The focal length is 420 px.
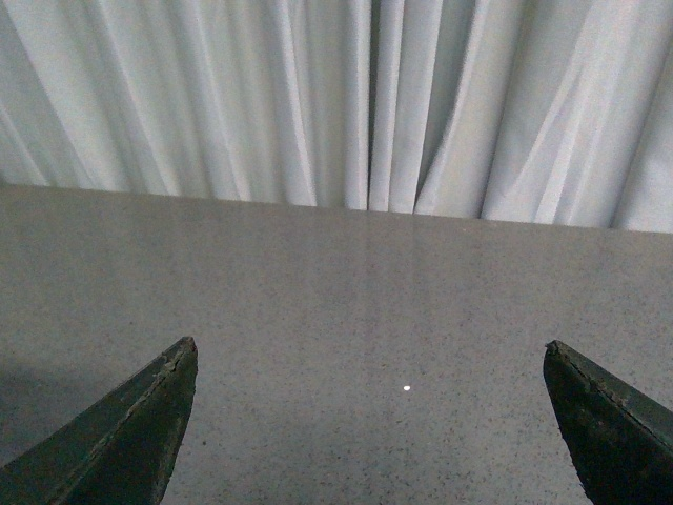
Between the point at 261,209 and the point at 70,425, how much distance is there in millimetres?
636

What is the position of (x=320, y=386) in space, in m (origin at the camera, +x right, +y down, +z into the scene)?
(-0.015, 0.117, 0.379)

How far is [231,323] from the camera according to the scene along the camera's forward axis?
1.492 ft

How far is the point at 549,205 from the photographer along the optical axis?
0.597 metres

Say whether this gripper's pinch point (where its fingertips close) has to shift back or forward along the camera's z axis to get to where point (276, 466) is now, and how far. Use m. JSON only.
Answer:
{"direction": "forward", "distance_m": 0.216}

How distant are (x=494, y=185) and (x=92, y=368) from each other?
55.2 cm

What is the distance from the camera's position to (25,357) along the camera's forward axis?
420 mm

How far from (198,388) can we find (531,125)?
496 millimetres

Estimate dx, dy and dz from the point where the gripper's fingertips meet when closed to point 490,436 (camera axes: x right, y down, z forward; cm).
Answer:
(11.5, 12.0, 23.2)

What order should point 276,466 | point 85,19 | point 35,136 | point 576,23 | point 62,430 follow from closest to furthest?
point 62,430 < point 276,466 < point 576,23 < point 85,19 < point 35,136

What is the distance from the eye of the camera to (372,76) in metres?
0.568

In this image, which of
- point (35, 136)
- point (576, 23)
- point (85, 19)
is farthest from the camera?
point (35, 136)

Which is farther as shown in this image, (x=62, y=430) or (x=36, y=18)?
(x=36, y=18)

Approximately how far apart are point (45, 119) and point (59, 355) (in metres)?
0.503

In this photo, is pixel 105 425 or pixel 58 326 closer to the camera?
pixel 105 425

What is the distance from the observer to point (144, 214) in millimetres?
686

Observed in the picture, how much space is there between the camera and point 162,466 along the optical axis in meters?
0.083

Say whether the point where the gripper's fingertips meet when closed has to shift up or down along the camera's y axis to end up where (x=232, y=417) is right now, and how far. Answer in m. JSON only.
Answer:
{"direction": "down", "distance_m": 0.113}

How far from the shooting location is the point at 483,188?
0.633 metres

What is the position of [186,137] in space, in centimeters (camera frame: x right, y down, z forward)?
(-25.2, -20.2, 69.9)

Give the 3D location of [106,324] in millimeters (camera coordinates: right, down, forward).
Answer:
(-254, 74, 458)

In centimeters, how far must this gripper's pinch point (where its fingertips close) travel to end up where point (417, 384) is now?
30.1

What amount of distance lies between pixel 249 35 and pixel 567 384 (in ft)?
2.054

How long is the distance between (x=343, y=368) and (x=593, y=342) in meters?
0.253

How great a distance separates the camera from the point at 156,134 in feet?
2.278

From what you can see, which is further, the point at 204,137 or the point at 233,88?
the point at 204,137

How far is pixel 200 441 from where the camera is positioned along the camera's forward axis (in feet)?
1.100
